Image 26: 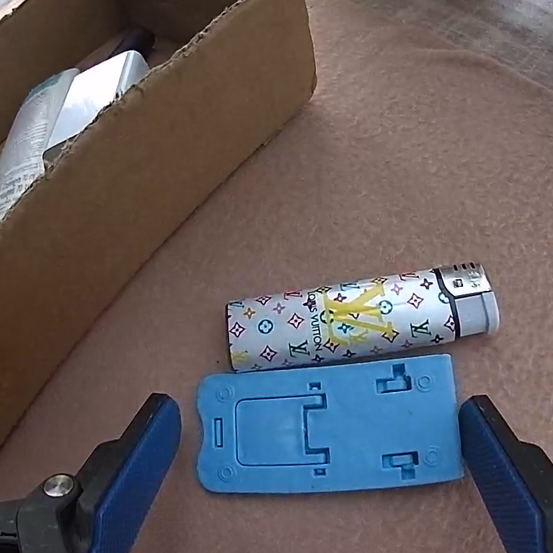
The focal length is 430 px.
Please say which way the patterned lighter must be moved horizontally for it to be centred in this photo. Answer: Left.
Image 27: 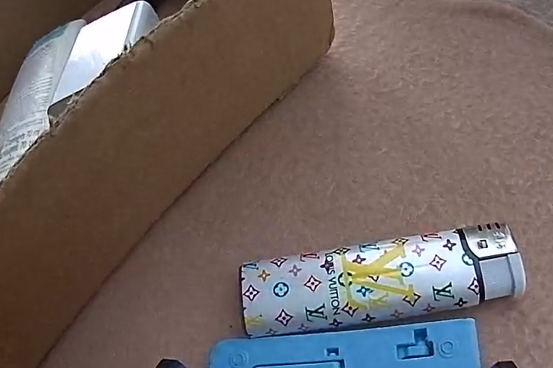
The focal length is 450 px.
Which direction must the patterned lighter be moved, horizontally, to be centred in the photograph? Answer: Left.
